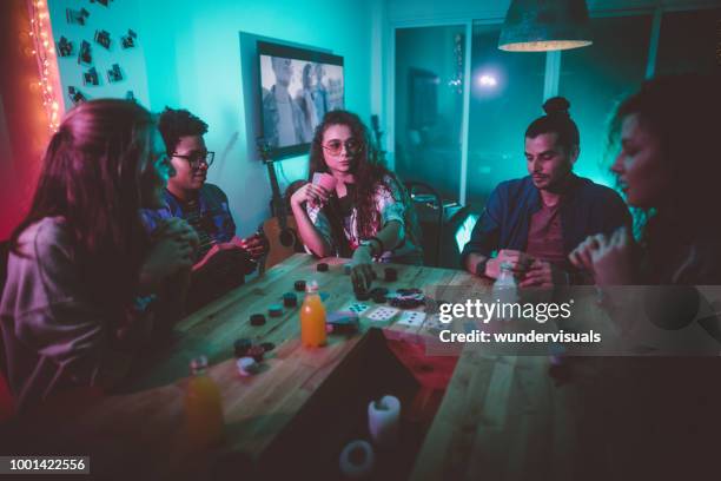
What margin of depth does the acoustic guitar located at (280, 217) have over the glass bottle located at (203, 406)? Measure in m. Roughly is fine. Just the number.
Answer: 1.8
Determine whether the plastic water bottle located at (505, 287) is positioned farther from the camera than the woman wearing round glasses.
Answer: no
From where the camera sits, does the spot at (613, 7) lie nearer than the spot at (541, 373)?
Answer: no
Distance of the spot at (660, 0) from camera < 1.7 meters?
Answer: no
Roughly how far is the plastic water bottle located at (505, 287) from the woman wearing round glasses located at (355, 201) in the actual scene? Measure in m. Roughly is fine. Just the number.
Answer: 0.9
